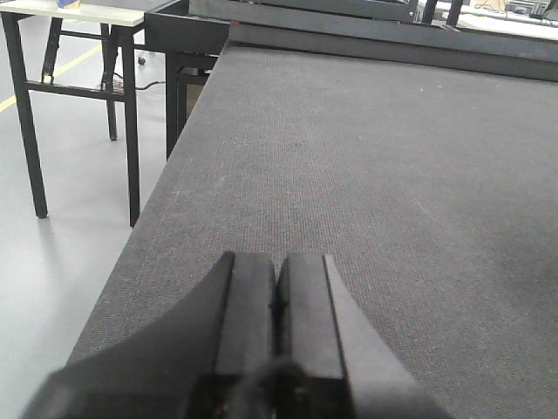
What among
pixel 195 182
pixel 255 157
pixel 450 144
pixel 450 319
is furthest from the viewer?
pixel 450 144

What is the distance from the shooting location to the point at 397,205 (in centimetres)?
41.2

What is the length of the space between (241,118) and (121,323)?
0.37m

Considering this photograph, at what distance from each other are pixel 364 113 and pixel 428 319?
0.42 meters

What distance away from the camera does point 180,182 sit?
0.41 m

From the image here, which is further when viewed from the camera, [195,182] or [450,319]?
[195,182]

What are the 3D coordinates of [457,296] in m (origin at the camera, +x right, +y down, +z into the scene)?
(0.132, 0.074, 0.304)

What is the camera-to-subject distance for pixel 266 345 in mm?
80

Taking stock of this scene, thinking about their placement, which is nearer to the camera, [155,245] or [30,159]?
[155,245]

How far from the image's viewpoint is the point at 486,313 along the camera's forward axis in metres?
0.29

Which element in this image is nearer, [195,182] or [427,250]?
[427,250]

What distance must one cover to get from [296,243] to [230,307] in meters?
0.25

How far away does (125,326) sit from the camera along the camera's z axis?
24.9 centimetres

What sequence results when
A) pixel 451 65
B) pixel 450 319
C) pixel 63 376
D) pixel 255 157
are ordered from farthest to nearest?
1. pixel 451 65
2. pixel 255 157
3. pixel 450 319
4. pixel 63 376

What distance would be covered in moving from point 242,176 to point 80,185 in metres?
1.75

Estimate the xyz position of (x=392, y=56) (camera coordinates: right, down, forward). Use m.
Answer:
(0.293, -0.318, 1.023)

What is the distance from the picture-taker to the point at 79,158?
2.17 meters

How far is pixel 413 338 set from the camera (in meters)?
0.26

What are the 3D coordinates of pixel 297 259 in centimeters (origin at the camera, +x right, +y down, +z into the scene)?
(0.7, 1.8, 11.1)

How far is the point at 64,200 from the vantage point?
6.081ft

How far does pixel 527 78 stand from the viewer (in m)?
1.04

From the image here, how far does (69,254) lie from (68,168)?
2.138ft

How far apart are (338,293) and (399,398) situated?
3.4 cm
